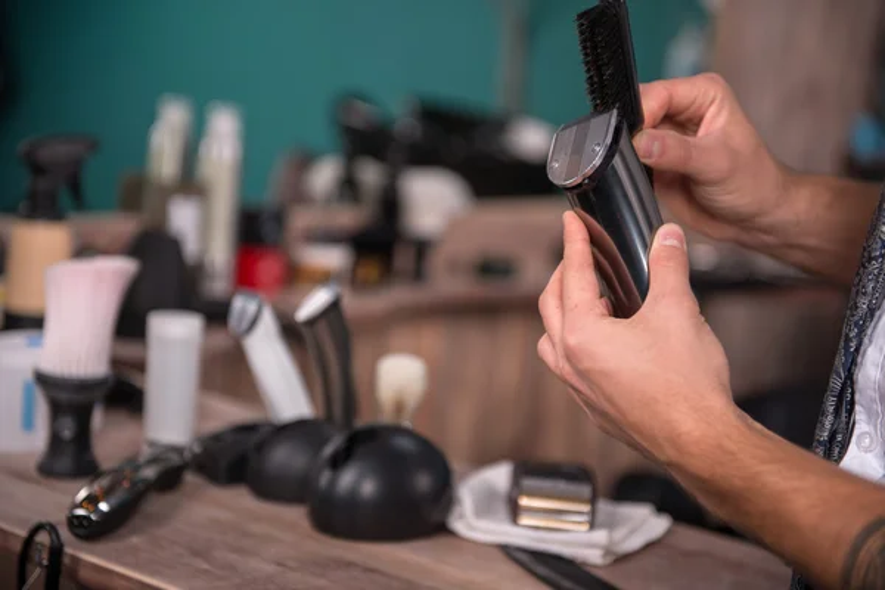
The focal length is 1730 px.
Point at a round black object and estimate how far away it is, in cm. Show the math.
Location: (381, 486)
Endpoints: (310, 493), (450, 481)
Span in pixels = sqrt((450 - 310)^2 + (493 - 481)^2) = 141 px
Physical span ≈ 9.1 cm
Depth = focal length * physical span / span in pixels = 1730 * 9.1 / 141 = 111.7 cm
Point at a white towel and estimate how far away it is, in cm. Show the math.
Location: (581, 547)
Endpoints: (455, 506), (661, 536)
Span in pixels = sqrt((661 - 455)^2 + (536 - 506)^2) = 208 px
Physical span ≈ 13.9 cm
Depth = focal length * physical span / span in pixels = 1730 * 13.9 / 208 = 115.6 cm
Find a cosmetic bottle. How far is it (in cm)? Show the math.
Location: (220, 196)
Endpoints: (217, 298), (221, 103)
Span in pixels = sqrt((221 - 217)^2 + (298 - 103)^2) = 195 px
Physical span ≈ 21.9 cm
Depth = focal length * physical span / span in pixels = 1730 * 21.9 / 195 = 194.3 cm
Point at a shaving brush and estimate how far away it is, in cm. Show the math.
Location: (78, 354)
Endpoints: (61, 475), (93, 257)
Span in pixels = sqrt((93 - 61)^2 + (475 - 257)^2) = 220 px
Physical span ≈ 15.3 cm
Depth = focal length * physical span / span in pixels = 1730 * 15.3 / 220 = 120.3 cm
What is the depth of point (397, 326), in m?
2.15
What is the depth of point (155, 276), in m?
1.60
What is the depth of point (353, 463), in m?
1.12
